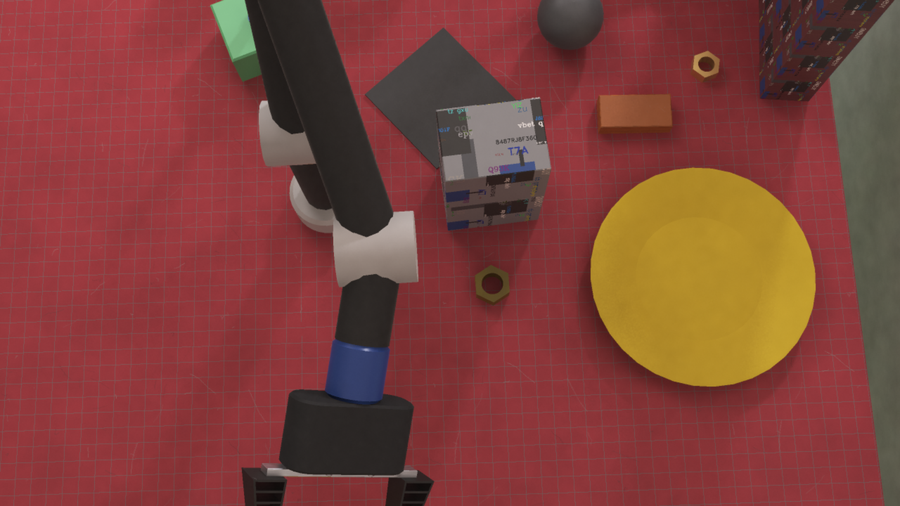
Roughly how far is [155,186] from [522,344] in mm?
400

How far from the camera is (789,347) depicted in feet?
3.237

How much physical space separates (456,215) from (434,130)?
11.8cm

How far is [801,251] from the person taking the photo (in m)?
1.011

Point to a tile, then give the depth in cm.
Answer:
(433, 89), 107.1 cm

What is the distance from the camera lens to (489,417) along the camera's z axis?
3.263 feet

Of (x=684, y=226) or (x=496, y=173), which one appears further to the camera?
(x=684, y=226)

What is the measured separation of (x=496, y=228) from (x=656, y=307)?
0.570ft

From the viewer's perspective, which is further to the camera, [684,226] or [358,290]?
[684,226]

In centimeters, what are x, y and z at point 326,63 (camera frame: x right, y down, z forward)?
(-8.4, -13.0, 71.6)

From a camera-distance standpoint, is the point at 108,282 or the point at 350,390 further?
the point at 108,282

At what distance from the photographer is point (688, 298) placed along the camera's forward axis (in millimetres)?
1015

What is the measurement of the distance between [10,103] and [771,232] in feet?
2.553

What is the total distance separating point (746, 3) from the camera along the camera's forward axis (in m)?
1.093

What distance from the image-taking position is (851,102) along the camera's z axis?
155.8cm

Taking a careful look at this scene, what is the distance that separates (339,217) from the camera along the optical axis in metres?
0.756

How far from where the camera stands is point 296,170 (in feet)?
2.951

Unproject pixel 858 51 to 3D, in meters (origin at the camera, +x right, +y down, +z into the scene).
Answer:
(0.594, -0.293, 1.524)

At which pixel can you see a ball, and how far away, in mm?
(570, 22), 1025 mm
